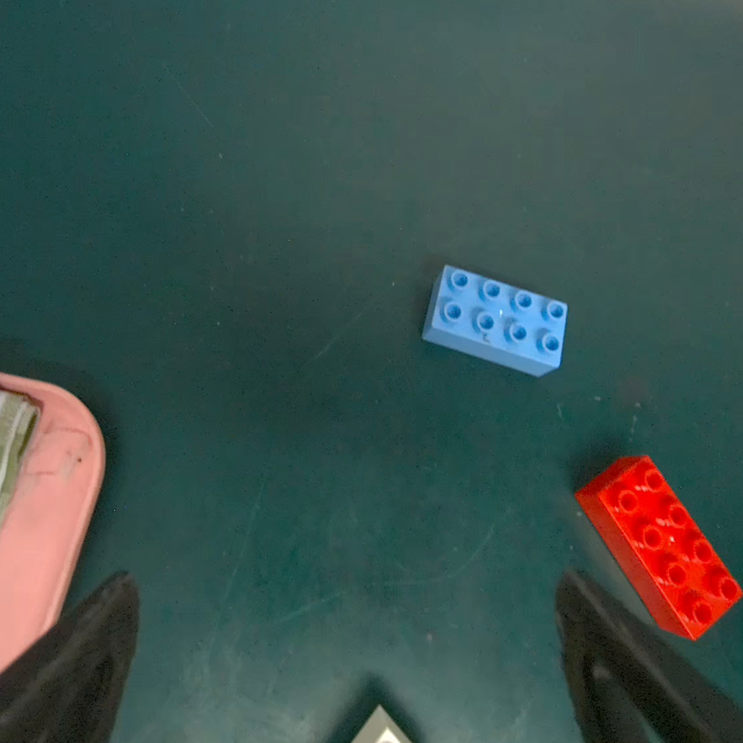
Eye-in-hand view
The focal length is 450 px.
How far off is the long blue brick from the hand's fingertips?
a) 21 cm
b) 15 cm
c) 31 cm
b
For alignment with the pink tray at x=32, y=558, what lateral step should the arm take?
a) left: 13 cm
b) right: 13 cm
a
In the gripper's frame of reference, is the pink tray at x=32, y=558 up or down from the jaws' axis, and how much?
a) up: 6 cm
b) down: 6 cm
b
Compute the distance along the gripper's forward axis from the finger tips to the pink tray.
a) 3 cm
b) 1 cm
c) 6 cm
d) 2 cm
c
